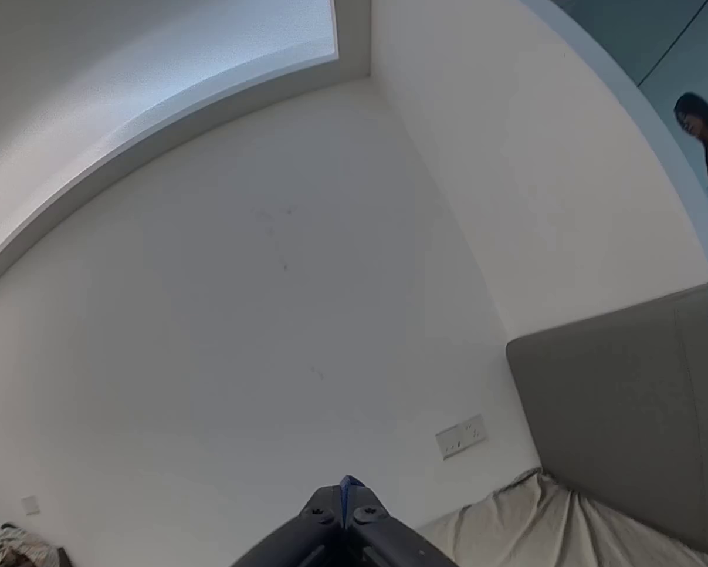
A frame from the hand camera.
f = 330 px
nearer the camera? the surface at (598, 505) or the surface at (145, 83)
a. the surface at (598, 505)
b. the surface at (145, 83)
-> a
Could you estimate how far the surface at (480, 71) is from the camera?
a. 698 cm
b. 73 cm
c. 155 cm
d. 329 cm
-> b
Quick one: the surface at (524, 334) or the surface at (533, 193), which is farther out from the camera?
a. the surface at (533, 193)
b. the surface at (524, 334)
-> b
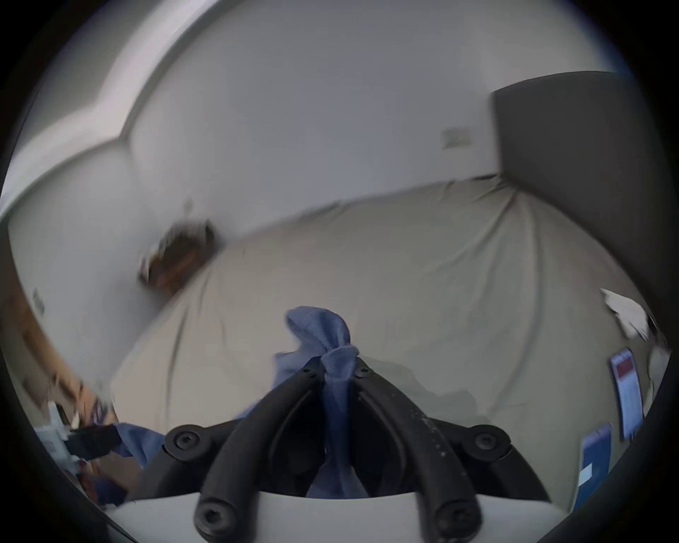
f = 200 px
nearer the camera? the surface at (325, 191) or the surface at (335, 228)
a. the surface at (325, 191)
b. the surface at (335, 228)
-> b
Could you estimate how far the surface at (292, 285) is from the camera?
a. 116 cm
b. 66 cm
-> b
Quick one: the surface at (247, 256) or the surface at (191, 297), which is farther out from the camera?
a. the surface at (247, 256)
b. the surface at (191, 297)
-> a
